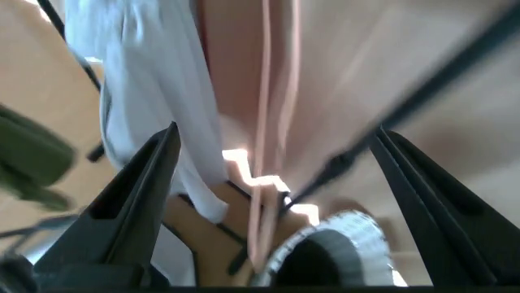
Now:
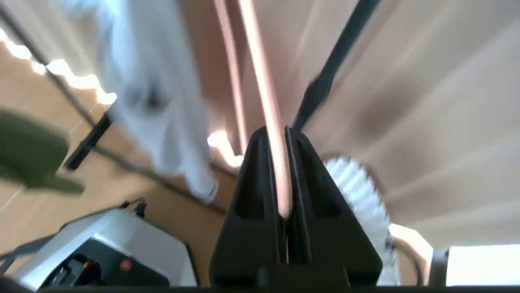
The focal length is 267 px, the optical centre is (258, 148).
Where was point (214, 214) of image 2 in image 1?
[221, 232]
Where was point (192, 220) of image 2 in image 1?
[199, 234]
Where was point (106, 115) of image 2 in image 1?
hidden
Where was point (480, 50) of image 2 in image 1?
out of view
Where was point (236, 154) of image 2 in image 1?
[252, 176]
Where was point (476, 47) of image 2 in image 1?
out of view
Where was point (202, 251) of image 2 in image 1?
[202, 267]
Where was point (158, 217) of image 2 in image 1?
[167, 223]
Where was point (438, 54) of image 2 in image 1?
[490, 136]
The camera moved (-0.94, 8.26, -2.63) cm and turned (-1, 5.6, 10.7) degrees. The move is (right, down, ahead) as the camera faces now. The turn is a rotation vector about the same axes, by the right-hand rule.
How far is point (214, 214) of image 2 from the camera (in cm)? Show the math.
Match in image 1: (221, 232)
Lens distortion: small
Corrected for the turn = (221, 232) rotated by (1, -5.6, -10.7) degrees = (211, 236)
Shift in y = 236 − 214 = 22 px
Pixels from centre = 236 − 148 = 88 px
Depth = (focal length × move down − pixels from centre × move ahead) ÷ shift = (267 × 8.26 − 88 × (-2.63)) ÷ 22 = (2205.42 − (-231.44)) ÷ 22 = 2436.86 ÷ 22 = 110.8 cm
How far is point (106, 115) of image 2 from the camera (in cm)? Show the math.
Match in image 1: hidden, so can't triangulate
Depth ≈ 121.2 cm
